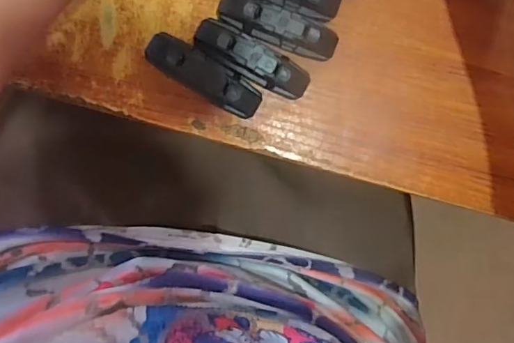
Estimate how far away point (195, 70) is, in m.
0.287
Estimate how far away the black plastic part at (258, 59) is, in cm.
30.1
